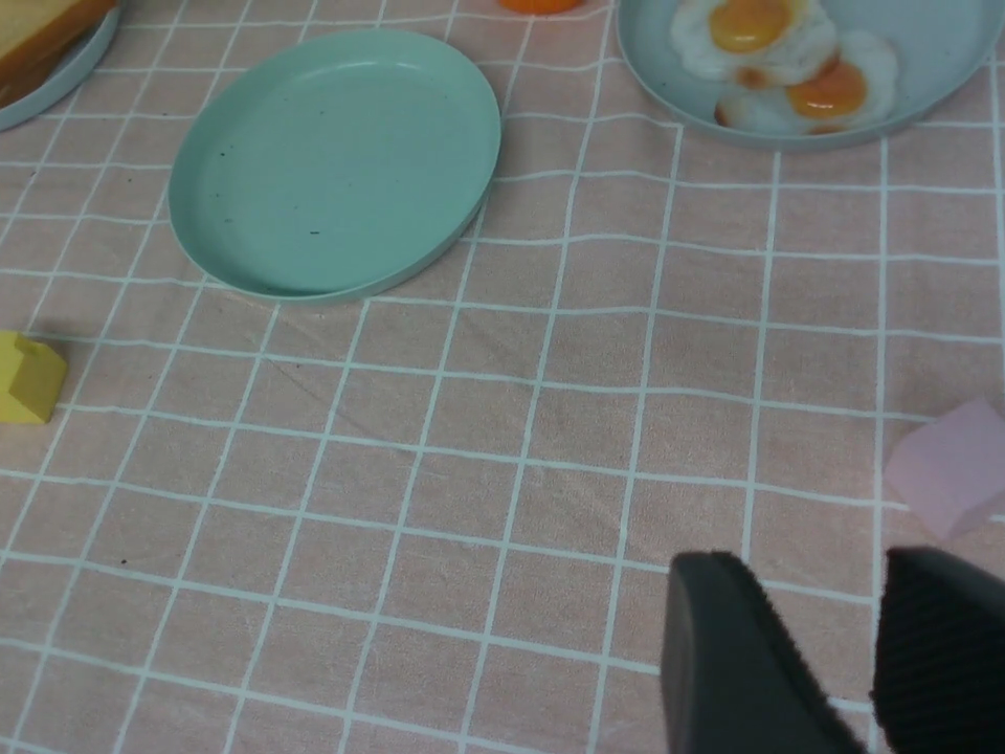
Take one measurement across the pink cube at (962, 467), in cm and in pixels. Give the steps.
Physical size ~ 3.9 cm
Opposite edges: (926, 426), (999, 511)
Size in the image = sqrt((999 - 926)**2 + (511 - 426)**2) = 112 px
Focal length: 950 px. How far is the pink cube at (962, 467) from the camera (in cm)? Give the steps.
Distance from the camera = focal length * physical size / size in the image = 950 * 3.9 / 112 = 33.1 cm
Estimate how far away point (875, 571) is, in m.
0.36
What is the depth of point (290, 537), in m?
0.43
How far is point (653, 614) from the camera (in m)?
0.38
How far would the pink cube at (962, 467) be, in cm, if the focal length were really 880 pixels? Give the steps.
Distance from the camera = focal length * physical size / size in the image = 880 * 3.9 / 112 = 30.6 cm
